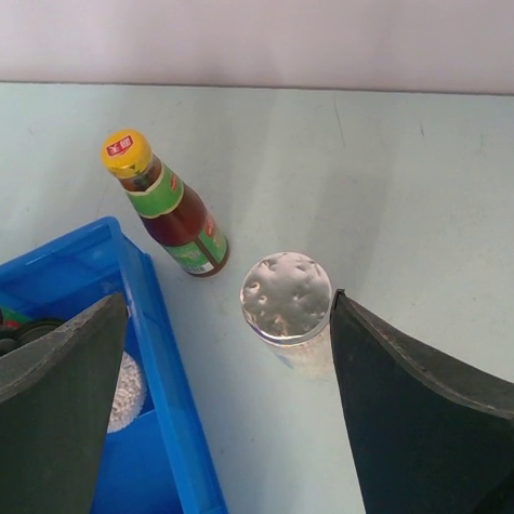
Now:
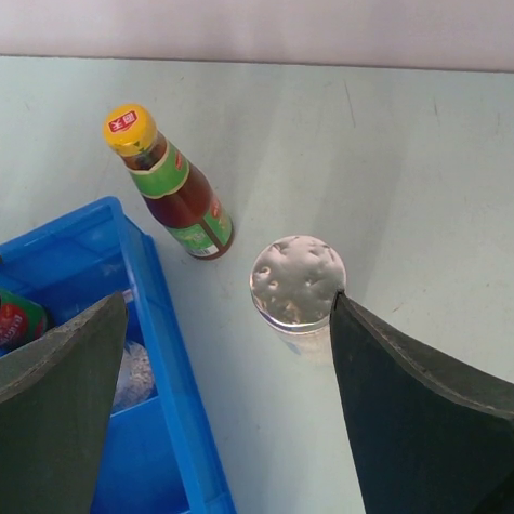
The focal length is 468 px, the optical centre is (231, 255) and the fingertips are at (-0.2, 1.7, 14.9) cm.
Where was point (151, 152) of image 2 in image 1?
[147, 175]
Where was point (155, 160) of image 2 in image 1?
[150, 182]
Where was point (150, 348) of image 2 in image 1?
[147, 363]
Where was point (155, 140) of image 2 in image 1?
[150, 162]
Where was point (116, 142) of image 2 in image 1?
[113, 165]
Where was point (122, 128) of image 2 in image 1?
[119, 152]
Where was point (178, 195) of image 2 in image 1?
[173, 214]
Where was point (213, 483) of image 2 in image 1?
[209, 496]
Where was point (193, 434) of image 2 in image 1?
[187, 446]
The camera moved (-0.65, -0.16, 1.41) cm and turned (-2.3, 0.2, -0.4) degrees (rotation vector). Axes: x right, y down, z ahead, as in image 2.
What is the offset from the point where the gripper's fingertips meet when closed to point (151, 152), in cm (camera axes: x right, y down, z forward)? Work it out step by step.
Match in image 1: (147, 175)
Lens distortion: small
Without the rotation = (147, 175) rotated by (2.3, -0.2, 0.4) degrees = (145, 155)
Parallax in x = 145 - 151 = -6 px, too small to triangulate
Depth by eye ≈ 30.3 cm
Right of the camera = (x - centre x) · depth / focal length = (151 - 231) · 30.3 / 468 = -5.2 cm
Down from the camera = (y - centre y) · depth / focal length = (152 - 255) · 30.3 / 468 = -6.7 cm
From the fingertips = (right, down, depth) - fingertips = (-5.2, -6.7, 30.3) - (-0.2, 1.7, 14.9) = (-5.0, -8.4, 15.4) cm
Between the fingers? no
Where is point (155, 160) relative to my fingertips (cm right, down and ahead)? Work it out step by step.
Match in image 1: (150, 182)
Lens distortion: small
Without the rotation = (150, 182) rotated by (2.3, -0.2, 0.4) degrees = (148, 162)
Parallax in x = 148 - 155 = -7 px, too small to triangulate
Depth by eye ≈ 31.0 cm
Right of the camera = (x - centre x) · depth / focal length = (155 - 231) · 31.0 / 468 = -5.0 cm
Down from the camera = (y - centre y) · depth / focal length = (160 - 255) · 31.0 / 468 = -6.3 cm
From the fingertips = (right, down, depth) - fingertips = (-5.0, -6.3, 31.0) - (-0.2, 1.7, 14.9) = (-4.8, -8.0, 16.1) cm
Between the fingers? no
